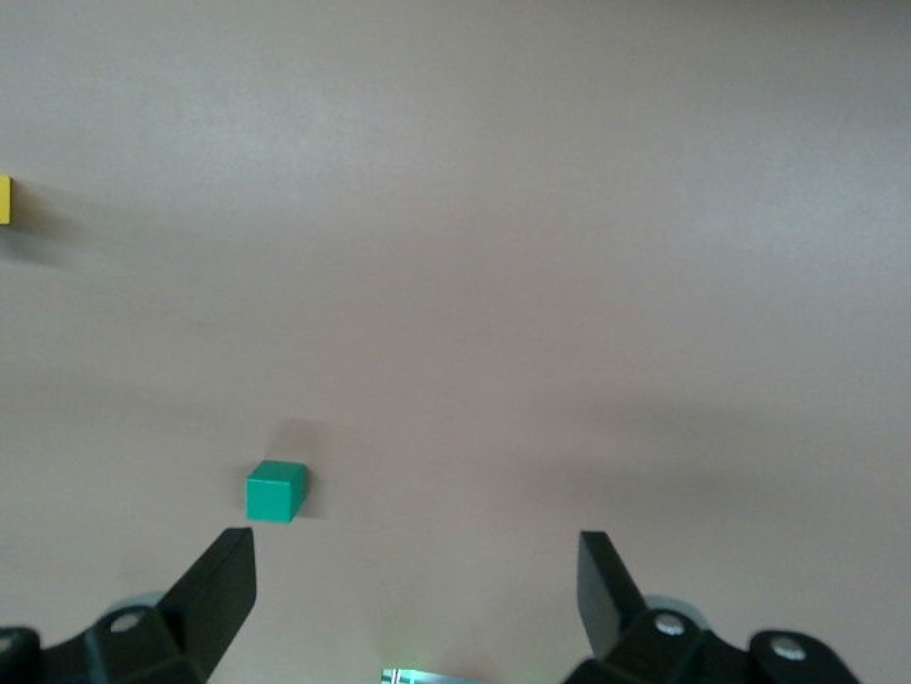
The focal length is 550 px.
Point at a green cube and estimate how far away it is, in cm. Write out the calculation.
Position in the image: (276, 485)
Endpoints: (247, 489), (305, 494)
Span in pixels = √((305 − 247)² + (494 − 489)²) = 58 px
Real span ≈ 6.3 cm
Distance = focal length × real span ÷ span in pixels = 550 × 6.3 ÷ 58 = 59.7 cm
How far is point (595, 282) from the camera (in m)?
0.58
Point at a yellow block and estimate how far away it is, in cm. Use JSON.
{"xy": [4, 178], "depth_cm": 56.8}
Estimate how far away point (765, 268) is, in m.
0.57
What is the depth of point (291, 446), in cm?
62.7
